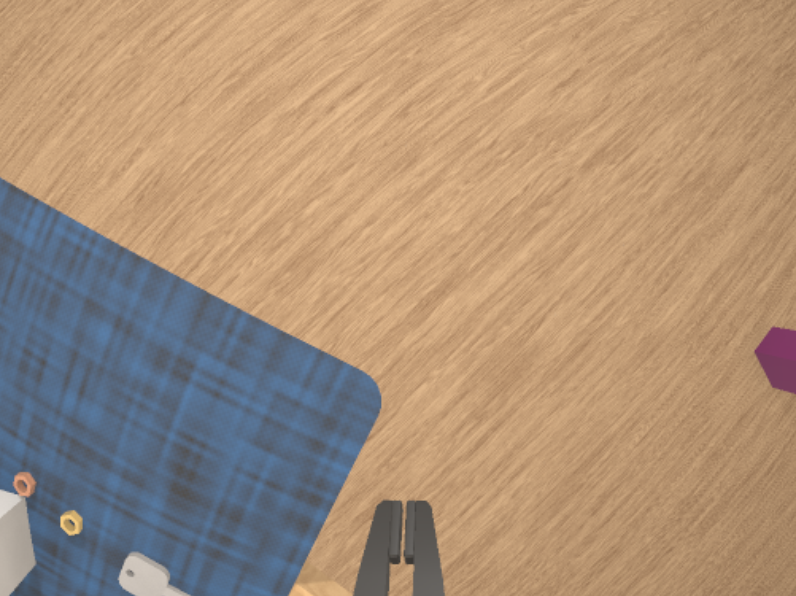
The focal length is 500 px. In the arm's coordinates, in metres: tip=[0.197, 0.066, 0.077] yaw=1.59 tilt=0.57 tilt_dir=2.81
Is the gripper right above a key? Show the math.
Key: pixel (156, 585)
Spot straight below the gripper: (372, 403)
Gap right in the image ≈ -0.105 m
Gap up in the image ≈ -0.080 m
Image right, in the arm's axes = (cos(yaw), sin(yaw)) = (cos(1.59), sin(1.59)) = (-0.019, 1.000)
Image up, in the arm's axes = (-sin(yaw), cos(yaw)) = (-1.000, -0.019)
Move = gap right · image right + gap up · image up = -0.105 · (-0.019, 1.000) + (-0.080) · (-1.000, -0.019) = (0.082, -0.103) m
Target = tip + move = (0.197, 0.066) + (0.082, -0.103) = (0.279, -0.037) m
Distance to move = √(0.082² + (-0.103)²) = 0.132 m
Lined up (within 0.02 m)? 0.132 ≥ 0.02, so no
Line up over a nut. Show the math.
Nut: pixel (69, 525)
Spot straight below the gripper: (372, 403)
Gap right in the image ≈ -0.144 m
Gap up in the image ≈ -0.051 m
Image right, in the arm's axes = (cos(yaw), sin(yaw)) = (cos(1.59), sin(1.59)) = (-0.019, 1.000)
Image up, in the arm's axes = (-sin(yaw), cos(yaw)) = (-1.000, -0.019)
Move = gap right · image right + gap up · image up = -0.144 · (-0.019, 1.000) + (-0.051) · (-1.000, -0.019) = (0.054, -0.143) m
Target = tip + move = (0.197, 0.066) + (0.054, -0.143) = (0.251, -0.077) m
Distance to move = √(0.054² + (-0.143)²) = 0.153 m
Lined up to begin with (within 0.02 m)? 0.153 ≥ 0.02, so no
